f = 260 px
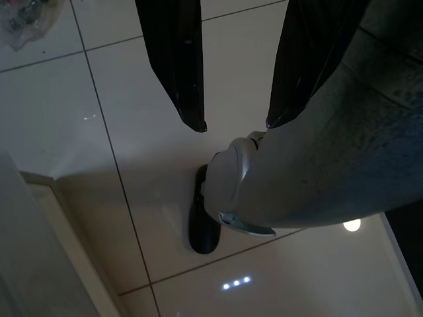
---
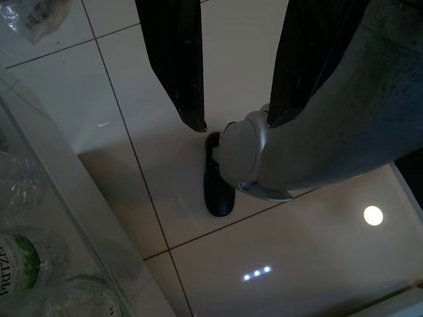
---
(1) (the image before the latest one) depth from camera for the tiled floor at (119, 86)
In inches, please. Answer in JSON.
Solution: {"value_in": 23}
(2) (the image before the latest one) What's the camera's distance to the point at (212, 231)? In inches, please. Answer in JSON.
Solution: {"value_in": 23}
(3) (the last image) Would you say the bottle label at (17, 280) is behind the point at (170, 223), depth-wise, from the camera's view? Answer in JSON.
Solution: {"value": false}
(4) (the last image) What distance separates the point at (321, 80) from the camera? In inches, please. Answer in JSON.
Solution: {"value_in": 3}
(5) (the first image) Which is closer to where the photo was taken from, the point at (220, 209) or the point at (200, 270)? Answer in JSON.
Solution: {"value": "point at (220, 209)"}
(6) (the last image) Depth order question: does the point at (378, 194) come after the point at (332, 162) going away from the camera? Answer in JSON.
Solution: {"value": true}
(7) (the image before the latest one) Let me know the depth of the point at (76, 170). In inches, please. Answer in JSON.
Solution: {"value_in": 22}
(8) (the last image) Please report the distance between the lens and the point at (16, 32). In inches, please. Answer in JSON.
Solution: {"value_in": 24}
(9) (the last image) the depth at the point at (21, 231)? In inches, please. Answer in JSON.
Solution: {"value_in": 8}
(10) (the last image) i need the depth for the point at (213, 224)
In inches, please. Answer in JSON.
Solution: {"value_in": 24}
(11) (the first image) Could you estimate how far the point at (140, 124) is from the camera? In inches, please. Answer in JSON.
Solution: {"value_in": 24}
